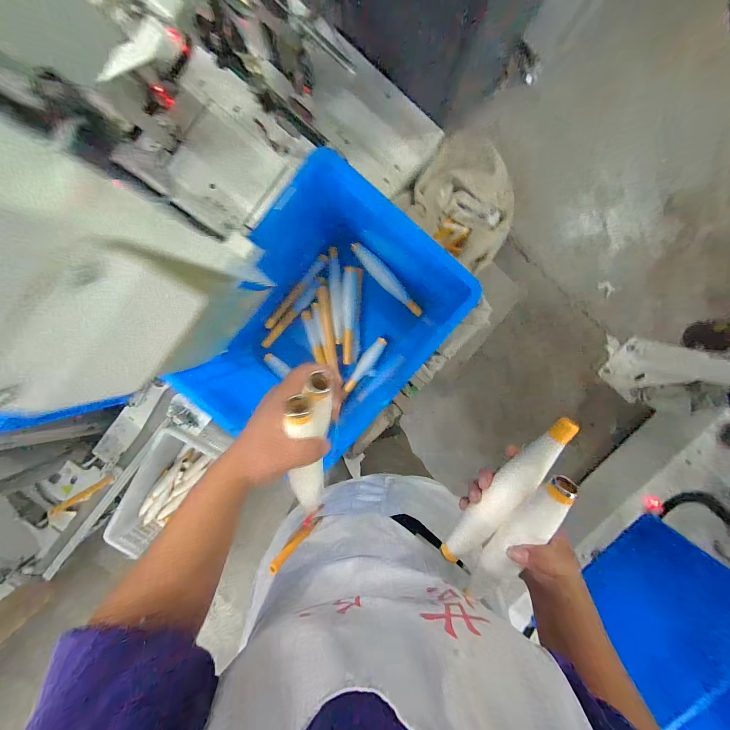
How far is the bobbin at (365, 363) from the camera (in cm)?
70.0
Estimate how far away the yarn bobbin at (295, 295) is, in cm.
68.2
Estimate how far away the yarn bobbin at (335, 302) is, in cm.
66.6
